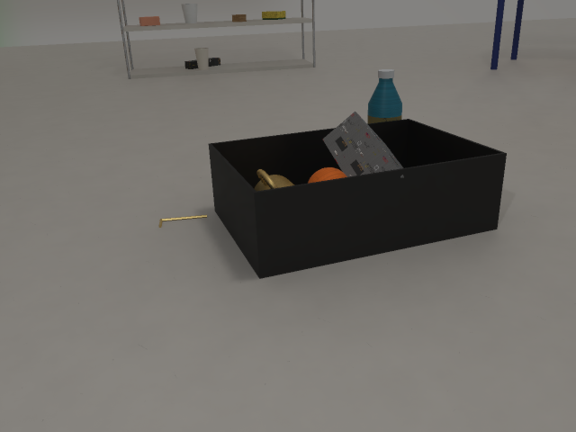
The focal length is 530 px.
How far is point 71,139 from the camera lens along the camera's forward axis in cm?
144.9

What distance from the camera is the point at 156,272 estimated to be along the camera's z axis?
726 millimetres

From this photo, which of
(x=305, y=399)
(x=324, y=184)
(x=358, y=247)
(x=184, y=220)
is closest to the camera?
(x=305, y=399)

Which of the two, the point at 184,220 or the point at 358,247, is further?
the point at 184,220

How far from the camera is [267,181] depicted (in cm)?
77.1

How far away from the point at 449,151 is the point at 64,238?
63.9 cm

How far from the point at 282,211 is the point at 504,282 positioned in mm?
293

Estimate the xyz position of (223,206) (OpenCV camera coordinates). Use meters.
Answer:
(-0.102, -0.015, 0.845)

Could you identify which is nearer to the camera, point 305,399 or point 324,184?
point 305,399

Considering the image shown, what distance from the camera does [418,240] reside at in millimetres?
769

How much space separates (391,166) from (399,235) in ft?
0.320

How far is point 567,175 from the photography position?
103.3 centimetres

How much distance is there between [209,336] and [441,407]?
0.252 metres

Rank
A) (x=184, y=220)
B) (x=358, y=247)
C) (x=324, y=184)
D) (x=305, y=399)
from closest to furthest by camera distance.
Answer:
(x=305, y=399), (x=324, y=184), (x=358, y=247), (x=184, y=220)

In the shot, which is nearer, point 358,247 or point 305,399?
point 305,399

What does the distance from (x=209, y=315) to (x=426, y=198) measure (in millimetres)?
341

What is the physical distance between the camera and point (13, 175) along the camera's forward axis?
45.78 inches

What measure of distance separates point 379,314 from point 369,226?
0.154 m

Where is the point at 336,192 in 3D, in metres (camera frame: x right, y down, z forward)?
(0.062, -0.031, 0.693)

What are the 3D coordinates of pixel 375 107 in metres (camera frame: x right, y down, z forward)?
(0.164, -0.203, 1.000)

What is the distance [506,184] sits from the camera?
0.999 m

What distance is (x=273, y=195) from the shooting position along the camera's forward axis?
663 millimetres

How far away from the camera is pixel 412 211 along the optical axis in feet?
2.449
